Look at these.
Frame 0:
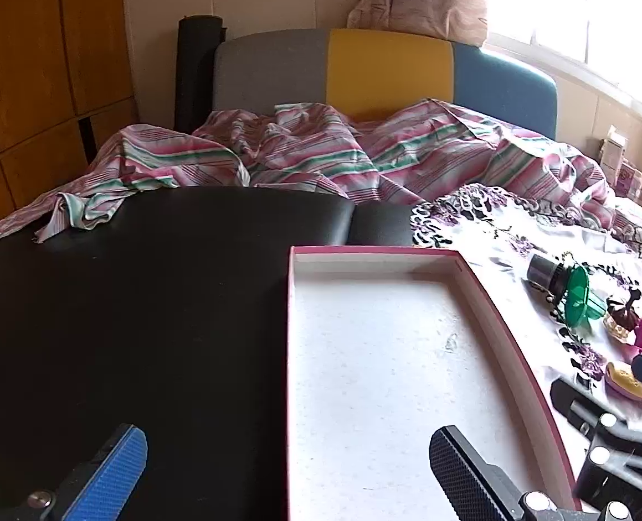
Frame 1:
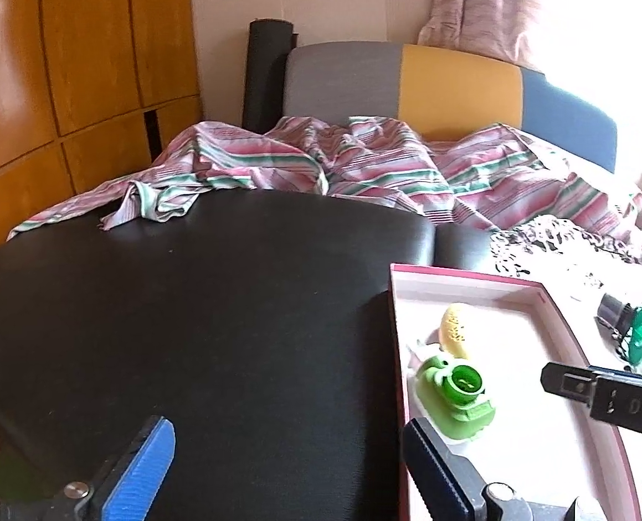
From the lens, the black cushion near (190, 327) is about 0.305 m away.
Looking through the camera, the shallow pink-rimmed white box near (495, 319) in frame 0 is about 0.279 m away.
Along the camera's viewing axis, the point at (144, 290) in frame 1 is 0.359 m out.
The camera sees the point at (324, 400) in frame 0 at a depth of 0.229 m.
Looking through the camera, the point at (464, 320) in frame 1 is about 0.272 m away.
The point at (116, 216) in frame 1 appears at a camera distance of 0.514 m.
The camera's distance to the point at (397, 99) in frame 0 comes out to 0.919 m.
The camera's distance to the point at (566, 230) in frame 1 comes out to 0.508 m.
